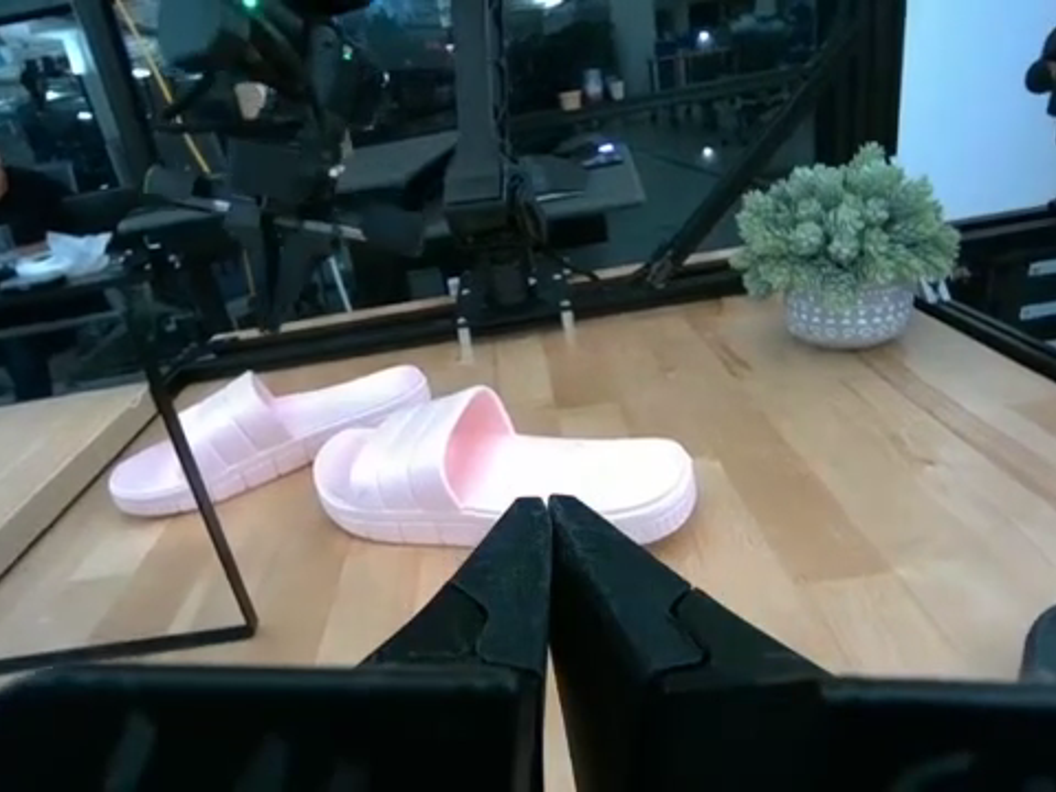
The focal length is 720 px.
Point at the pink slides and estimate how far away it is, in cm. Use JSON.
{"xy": [509, 460], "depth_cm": 44.0}
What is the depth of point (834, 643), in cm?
30.6
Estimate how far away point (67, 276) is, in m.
1.733
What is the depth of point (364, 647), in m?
0.352
